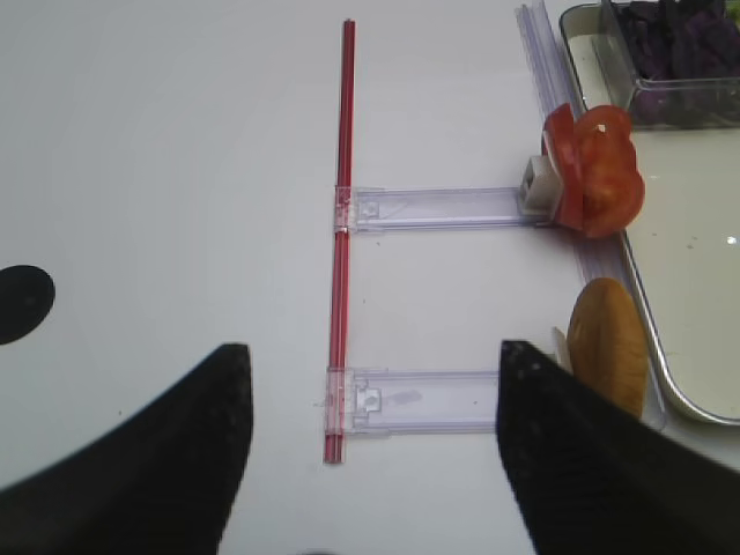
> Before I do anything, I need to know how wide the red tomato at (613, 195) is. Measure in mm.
35
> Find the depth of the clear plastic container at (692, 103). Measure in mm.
417
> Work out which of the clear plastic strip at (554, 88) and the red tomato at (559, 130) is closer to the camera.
red tomato
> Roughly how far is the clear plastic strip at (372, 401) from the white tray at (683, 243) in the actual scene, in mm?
235
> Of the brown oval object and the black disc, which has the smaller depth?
brown oval object
